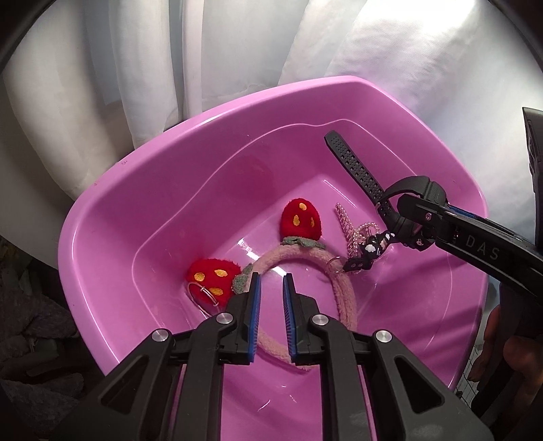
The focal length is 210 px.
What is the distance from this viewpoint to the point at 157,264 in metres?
0.166

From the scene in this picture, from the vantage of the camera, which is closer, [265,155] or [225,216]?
[265,155]

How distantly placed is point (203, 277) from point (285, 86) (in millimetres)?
212

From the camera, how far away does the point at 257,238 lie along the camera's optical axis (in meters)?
0.285

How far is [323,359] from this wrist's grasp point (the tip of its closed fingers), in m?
0.075

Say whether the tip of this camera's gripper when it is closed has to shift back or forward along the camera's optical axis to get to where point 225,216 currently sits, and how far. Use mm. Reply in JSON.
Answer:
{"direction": "forward", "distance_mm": 88}

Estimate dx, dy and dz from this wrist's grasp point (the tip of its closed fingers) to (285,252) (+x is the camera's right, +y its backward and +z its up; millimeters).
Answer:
(18, -124, 4)

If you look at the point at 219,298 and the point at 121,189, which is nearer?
the point at 121,189

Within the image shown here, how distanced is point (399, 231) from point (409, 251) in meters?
0.164

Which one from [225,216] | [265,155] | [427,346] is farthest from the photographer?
[225,216]

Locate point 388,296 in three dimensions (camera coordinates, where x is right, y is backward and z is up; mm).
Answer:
(161, -245, -97)

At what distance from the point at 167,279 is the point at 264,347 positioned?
13.0cm

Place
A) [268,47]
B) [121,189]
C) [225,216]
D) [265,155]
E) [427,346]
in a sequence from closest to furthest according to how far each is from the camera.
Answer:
[121,189] < [427,346] < [265,155] < [225,216] < [268,47]

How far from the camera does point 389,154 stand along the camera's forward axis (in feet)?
0.812

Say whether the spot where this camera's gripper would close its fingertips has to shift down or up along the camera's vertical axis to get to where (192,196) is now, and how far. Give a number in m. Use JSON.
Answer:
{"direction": "up", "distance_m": 0.059}

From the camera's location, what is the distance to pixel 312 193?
33.5 cm

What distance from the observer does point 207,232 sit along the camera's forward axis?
212mm

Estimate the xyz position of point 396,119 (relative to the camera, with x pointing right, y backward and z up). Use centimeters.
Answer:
(16.3, -20.9, 14.0)

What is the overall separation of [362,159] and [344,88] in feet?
0.388

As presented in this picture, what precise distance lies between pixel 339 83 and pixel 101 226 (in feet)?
0.832

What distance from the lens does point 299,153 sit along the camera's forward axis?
0.816 ft

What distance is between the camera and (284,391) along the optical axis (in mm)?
202

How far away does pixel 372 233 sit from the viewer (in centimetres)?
29.7

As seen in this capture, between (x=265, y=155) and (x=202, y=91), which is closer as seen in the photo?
(x=265, y=155)

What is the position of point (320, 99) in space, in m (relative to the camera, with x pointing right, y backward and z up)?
(0.052, -0.188, 0.135)

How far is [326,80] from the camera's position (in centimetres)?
17.5

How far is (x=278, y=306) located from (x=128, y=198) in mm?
211
